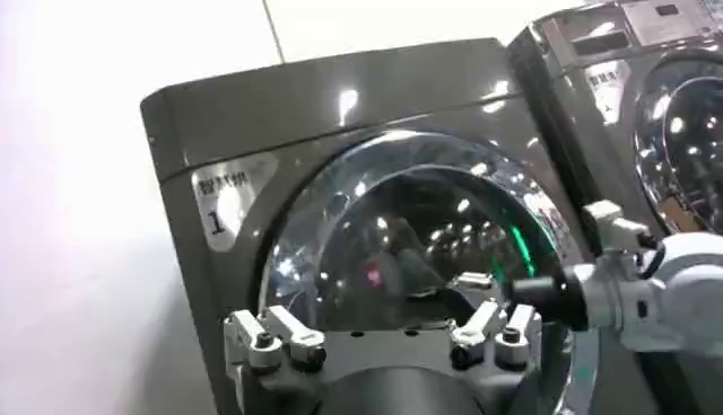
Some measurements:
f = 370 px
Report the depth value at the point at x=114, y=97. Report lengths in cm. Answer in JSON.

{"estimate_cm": 118.7}

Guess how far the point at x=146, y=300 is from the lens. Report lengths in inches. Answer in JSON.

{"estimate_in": 42.4}

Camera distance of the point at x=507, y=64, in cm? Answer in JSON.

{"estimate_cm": 69.7}

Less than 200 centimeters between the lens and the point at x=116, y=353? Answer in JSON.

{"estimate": true}

